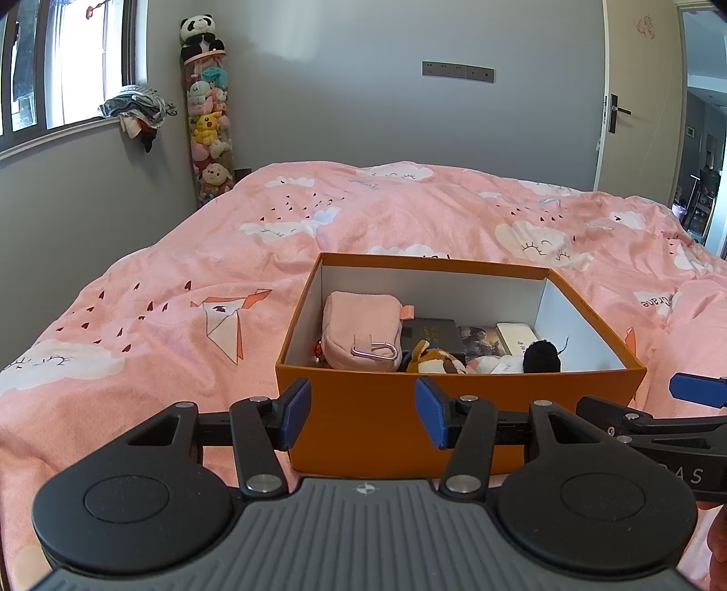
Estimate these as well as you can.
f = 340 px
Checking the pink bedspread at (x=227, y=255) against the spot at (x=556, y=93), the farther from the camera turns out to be the spot at (x=556, y=93).
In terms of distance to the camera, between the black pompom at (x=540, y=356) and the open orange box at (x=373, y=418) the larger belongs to the black pompom.
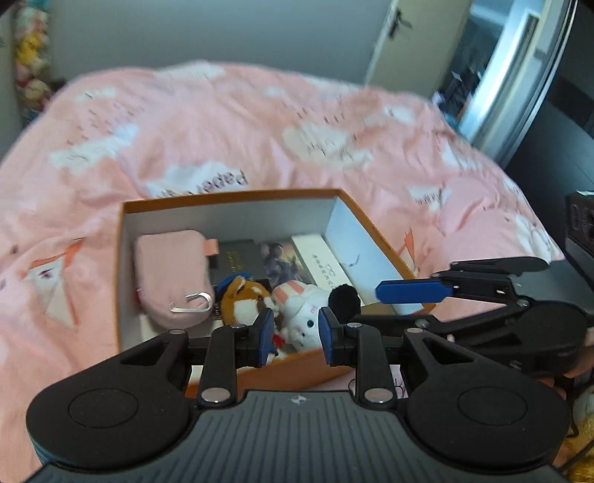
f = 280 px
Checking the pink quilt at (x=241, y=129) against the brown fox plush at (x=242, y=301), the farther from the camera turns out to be the pink quilt.
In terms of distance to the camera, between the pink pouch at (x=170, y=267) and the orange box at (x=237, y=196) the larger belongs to the orange box.
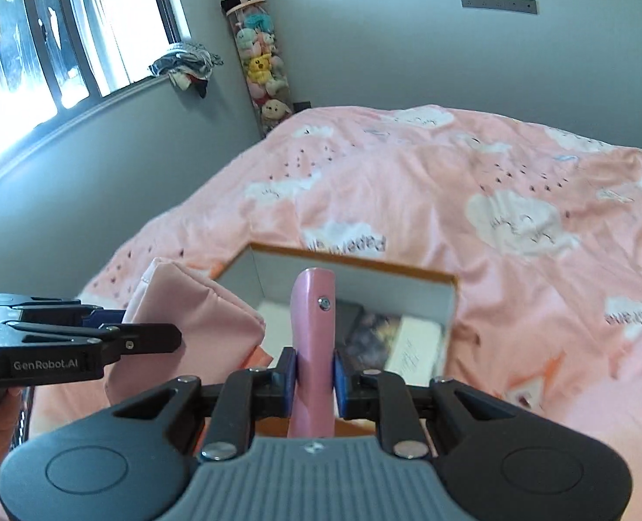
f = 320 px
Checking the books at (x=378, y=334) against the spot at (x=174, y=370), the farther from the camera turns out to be the books at (x=378, y=334).
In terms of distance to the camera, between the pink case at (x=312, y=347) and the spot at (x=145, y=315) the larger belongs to the spot at (x=145, y=315).
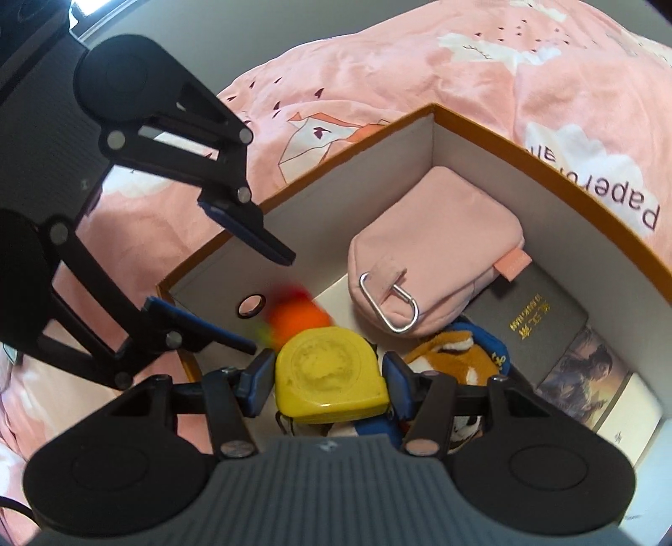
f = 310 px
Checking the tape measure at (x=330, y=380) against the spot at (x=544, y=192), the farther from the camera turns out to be the spot at (x=544, y=192).
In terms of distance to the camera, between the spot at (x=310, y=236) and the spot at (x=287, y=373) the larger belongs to the spot at (x=310, y=236).
